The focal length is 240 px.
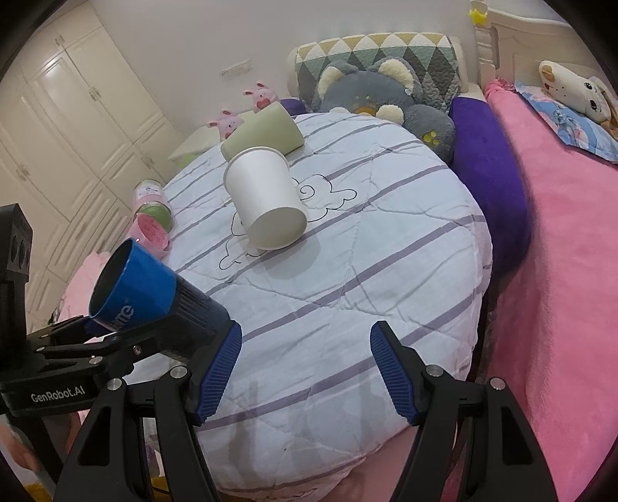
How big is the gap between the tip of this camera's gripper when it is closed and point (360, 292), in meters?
0.06

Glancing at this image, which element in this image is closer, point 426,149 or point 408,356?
point 408,356

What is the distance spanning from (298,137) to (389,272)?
224 millimetres

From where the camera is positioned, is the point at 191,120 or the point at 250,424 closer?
the point at 250,424

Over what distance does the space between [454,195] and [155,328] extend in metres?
0.27

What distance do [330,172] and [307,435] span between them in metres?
0.26

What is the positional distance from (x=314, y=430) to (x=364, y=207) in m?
0.19

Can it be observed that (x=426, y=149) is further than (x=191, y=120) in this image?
No

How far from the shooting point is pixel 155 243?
0.27 meters

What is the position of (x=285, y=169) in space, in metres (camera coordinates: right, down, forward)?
(-0.019, -0.094, 0.223)

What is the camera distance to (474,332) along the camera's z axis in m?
0.15

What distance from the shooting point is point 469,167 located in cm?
40.8

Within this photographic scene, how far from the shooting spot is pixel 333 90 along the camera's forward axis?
68.7 cm

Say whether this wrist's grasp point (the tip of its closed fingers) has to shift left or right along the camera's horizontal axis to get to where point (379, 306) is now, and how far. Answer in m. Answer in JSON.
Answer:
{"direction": "right", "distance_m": 0.052}

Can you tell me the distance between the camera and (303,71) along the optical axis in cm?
76.7

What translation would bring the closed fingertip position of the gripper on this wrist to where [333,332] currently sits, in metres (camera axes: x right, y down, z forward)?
(0.019, 0.012, 0.035)

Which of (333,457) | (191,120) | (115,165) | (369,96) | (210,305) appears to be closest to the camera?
(333,457)

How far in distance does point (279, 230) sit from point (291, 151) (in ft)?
0.58

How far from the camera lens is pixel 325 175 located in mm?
261

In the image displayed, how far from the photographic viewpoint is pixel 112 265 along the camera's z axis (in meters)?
0.12

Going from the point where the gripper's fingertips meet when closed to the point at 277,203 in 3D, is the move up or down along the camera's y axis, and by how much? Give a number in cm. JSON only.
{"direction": "up", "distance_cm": 8.5}

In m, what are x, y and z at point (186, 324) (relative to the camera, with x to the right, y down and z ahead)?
(-0.082, 0.041, 0.147)

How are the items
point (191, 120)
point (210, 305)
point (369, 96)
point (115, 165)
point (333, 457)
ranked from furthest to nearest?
1. point (191, 120)
2. point (115, 165)
3. point (369, 96)
4. point (210, 305)
5. point (333, 457)

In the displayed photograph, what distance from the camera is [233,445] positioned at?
137mm

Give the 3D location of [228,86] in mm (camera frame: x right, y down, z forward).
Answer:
(-490, -1131, 1149)

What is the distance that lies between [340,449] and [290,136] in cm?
33.6

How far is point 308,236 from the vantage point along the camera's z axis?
0.725 ft
